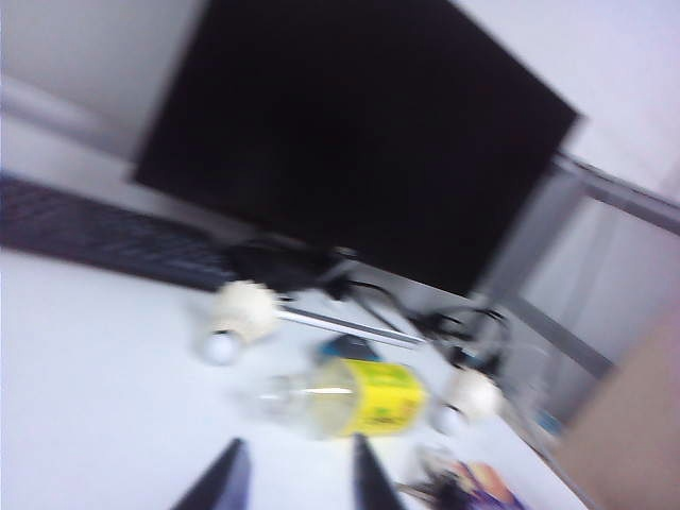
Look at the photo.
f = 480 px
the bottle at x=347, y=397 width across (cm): 6.3
